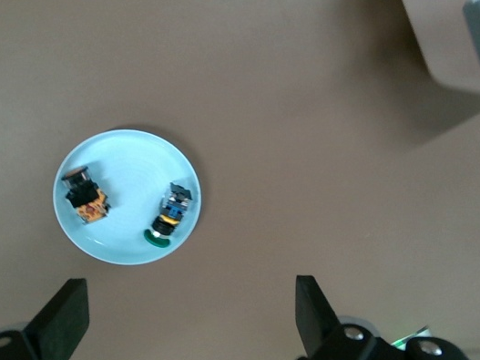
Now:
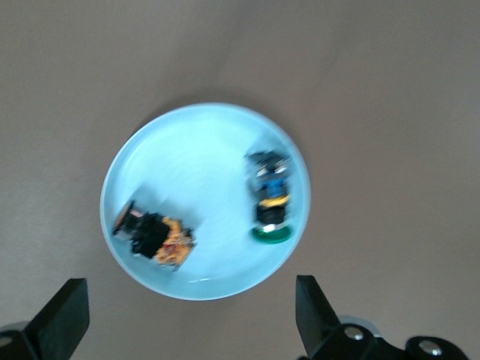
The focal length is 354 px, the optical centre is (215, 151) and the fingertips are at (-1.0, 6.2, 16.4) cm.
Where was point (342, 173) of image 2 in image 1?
[221, 229]
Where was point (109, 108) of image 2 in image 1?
[109, 105]
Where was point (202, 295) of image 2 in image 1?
[91, 251]
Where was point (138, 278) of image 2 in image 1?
[58, 215]
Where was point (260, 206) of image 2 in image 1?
[159, 217]
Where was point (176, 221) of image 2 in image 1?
[104, 195]
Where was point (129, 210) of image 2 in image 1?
[81, 172]
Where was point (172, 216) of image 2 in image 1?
[104, 191]
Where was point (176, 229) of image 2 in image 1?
[101, 199]
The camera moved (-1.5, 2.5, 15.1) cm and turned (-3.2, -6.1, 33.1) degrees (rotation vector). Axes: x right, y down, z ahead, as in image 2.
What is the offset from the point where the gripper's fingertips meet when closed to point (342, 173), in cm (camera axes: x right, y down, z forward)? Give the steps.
In image 1: (221, 229)
Lens distortion: small
Corrected for the turn = (221, 229) rotated by (3.2, 6.1, -33.1) degrees = (293, 184)
Disparity in x = 293 - 342 = -49 px
Pixels from centre = 293 - 215 = 78 px
Depth = (focal length * move right - pixels from centre * move ahead) / disparity = (354 * (-1.5) - 78 * 15.1) / (-49) = (-531 - 1177.8) / (-49) = -1708.8 / (-49) = 34.9 cm
Right of the camera = (x - centre x) * depth / focal length = (342 - 215) * 34.9 / 354 = 12.5 cm
Down from the camera = (y - centre y) * depth / focal length = (173 - 151) * 34.9 / 354 = 2.2 cm
From the fingertips = (right, down, depth) - fingertips = (12.5, 2.2, 34.9) - (-1.0, 6.2, 16.4) = (13.5, -4.0, 18.5) cm
If I closed now, would that point be between the fingertips? no
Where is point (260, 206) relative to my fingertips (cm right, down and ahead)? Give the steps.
In image 1: (159, 217)
Lens distortion: small
Corrected for the turn = (159, 217) rotated by (3.2, 6.1, -33.1) degrees = (234, 206)
Disparity in x = 234 - 260 = -26 px
Pixels from centre = 234 - 215 = 19 px
Depth = (focal length * move right - pixels from centre * move ahead) / disparity = (354 * (-1.5) - 19 * 15.1) / (-26) = (-531 - 286.9) / (-26) = -817.9 / (-26) = 31.5 cm
Right of the camera = (x - centre x) * depth / focal length = (260 - 215) * 31.5 / 354 = 4.0 cm
Down from the camera = (y - centre y) * depth / focal length = (206 - 151) * 31.5 / 354 = 4.9 cm
From the fingertips = (right, down, depth) - fingertips = (4.0, 4.9, 31.5) - (-1.0, 6.2, 16.4) = (5.0, -1.3, 15.1) cm
If I closed now, would that point be between the fingertips? no
